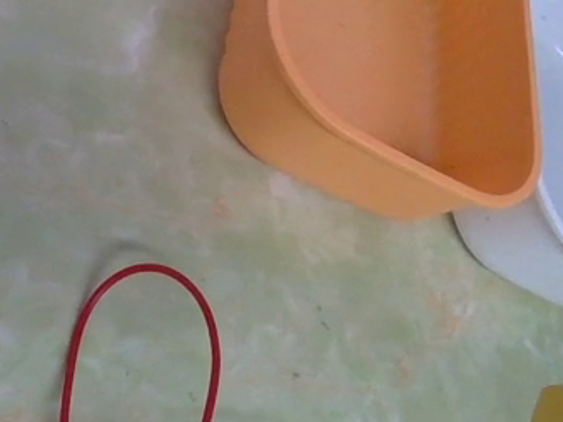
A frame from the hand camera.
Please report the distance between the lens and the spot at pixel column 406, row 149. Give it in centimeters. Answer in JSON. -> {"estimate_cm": 38.0}
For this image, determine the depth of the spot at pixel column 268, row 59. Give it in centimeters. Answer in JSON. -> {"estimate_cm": 26.3}
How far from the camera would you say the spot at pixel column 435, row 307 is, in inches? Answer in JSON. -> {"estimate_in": 14.3}
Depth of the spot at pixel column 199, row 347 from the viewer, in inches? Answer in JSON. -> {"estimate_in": 10.6}
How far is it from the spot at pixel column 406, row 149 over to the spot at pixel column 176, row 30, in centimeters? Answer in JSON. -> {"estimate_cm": 14.8}
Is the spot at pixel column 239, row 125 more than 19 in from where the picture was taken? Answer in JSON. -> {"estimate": false}
